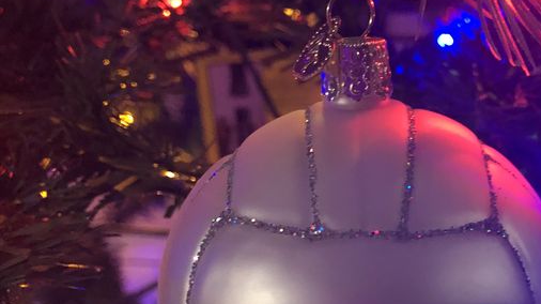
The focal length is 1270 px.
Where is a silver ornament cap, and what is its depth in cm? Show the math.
Pixel: (346, 60)
Edges: (325, 10), (367, 103)
Span in the image = √((367 - 325)² + (103 - 10)²) = 102 px
Real span ≈ 1.9 cm
Distance from the camera = focal length · real span / span in the image = 1270 · 1.9 / 102 = 23.7 cm
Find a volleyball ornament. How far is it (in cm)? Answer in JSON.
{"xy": [360, 295], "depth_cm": 21.1}
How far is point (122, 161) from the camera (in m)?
0.311
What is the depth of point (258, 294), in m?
0.216
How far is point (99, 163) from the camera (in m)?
0.322
